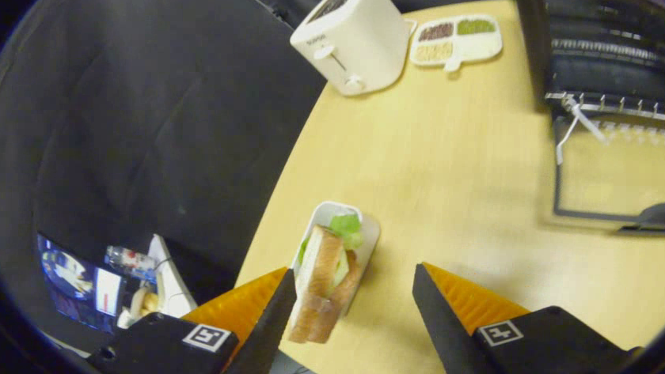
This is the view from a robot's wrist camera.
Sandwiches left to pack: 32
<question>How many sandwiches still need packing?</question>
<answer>32 sandwiches</answer>
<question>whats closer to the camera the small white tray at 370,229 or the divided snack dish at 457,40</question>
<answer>The small white tray.</answer>
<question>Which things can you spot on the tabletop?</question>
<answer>A toaster, a divided dish, a sandwich in a tray, and an open oven</answer>
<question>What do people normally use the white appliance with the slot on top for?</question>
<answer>Toasting bread</answer>
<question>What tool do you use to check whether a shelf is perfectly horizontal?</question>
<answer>A spirit level</answer>
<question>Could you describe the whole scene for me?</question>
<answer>A gripper with orange-lined fingers is held over a pale wooden table, with a sandwich in a small white container between the fingers. Farther back are a white appliance, a dish split into sections of small colourful pieces, and a dark oven with its door open. Black fabric hangs to the left, with a screen and some clutter in the lower corner.</answer>
